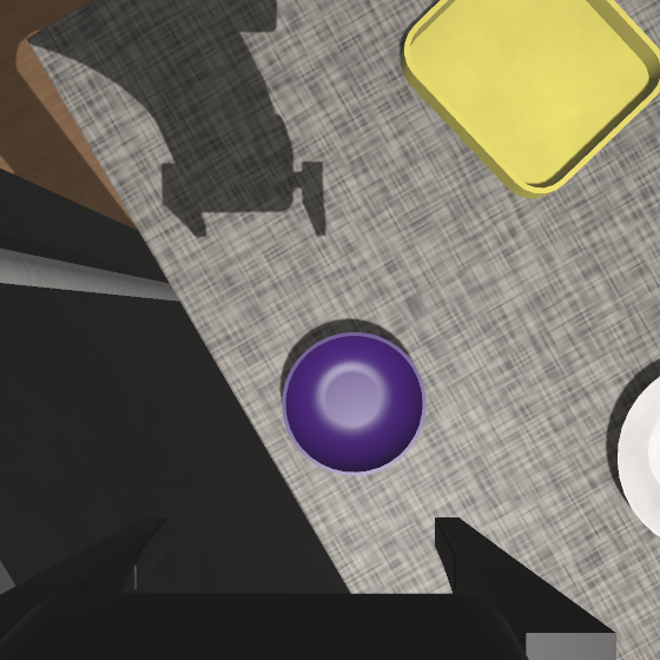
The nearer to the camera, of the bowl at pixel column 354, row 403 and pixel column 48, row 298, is the bowl at pixel column 354, row 403.
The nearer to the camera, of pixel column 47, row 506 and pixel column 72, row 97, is pixel column 47, row 506.
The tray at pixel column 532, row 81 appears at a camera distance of 481 mm.
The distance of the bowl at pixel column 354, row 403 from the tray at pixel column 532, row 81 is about 321 mm.
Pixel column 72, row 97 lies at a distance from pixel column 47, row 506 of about 342 mm.
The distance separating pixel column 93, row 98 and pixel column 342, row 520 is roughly 431 mm.
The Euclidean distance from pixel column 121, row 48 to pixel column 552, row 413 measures 495 mm.
